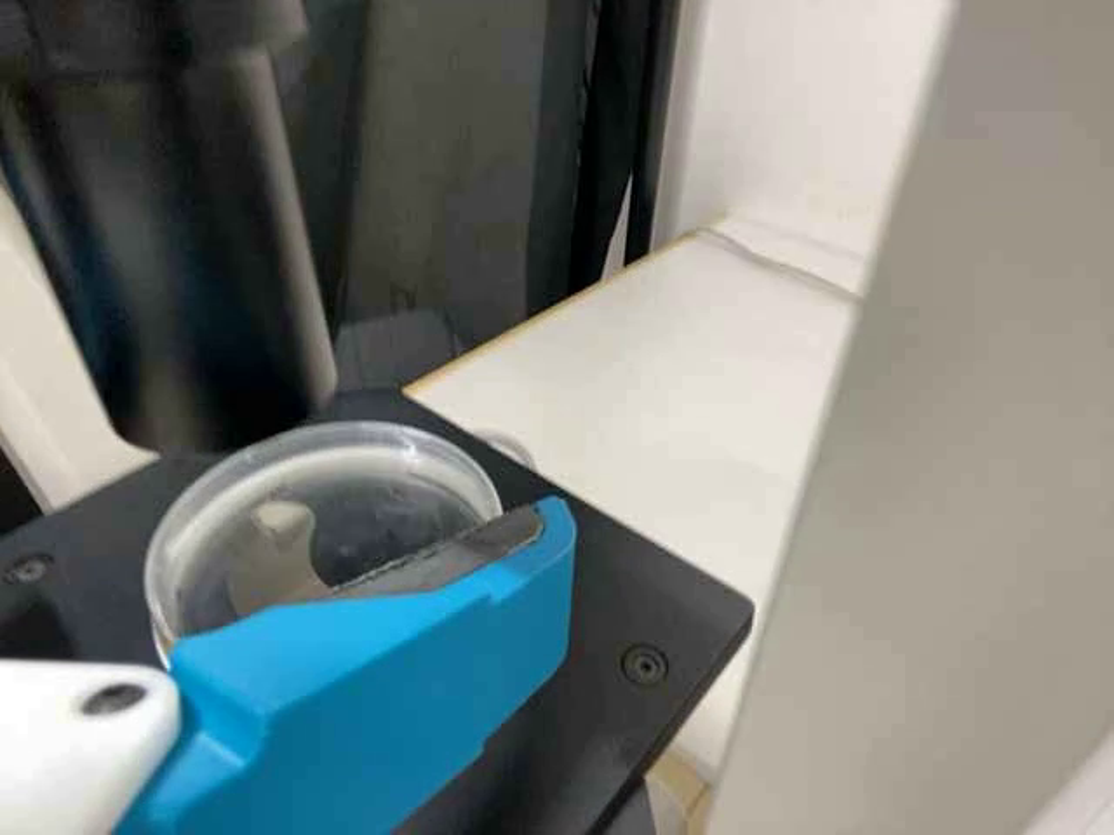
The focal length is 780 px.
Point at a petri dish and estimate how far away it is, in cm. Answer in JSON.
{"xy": [315, 505], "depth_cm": 24.9}
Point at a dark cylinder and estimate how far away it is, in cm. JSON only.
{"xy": [145, 155], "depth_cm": 11.6}
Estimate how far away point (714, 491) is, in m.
0.56
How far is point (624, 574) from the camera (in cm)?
23.6
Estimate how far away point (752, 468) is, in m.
0.58
